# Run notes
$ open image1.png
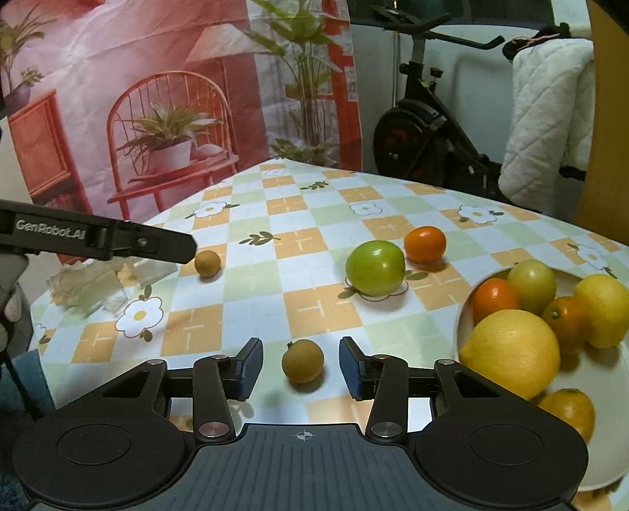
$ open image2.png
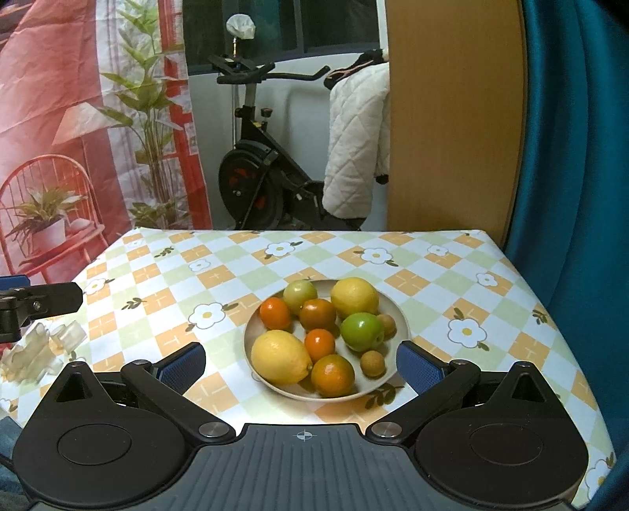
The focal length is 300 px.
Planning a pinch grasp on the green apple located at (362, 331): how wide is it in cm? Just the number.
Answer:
4.6
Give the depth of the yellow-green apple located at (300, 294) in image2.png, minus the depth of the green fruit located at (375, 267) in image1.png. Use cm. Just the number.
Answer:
15.1
